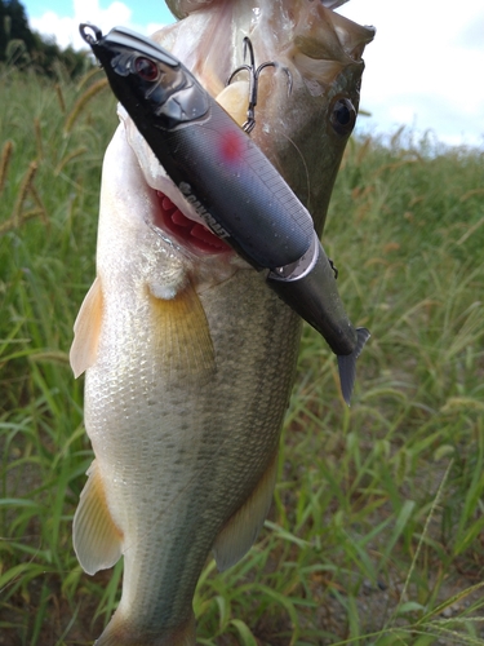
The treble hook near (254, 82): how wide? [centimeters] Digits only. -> 2.7
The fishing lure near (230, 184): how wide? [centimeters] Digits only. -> 3.0
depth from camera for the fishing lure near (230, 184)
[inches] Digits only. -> 11.1
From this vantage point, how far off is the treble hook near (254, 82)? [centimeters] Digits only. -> 33.0
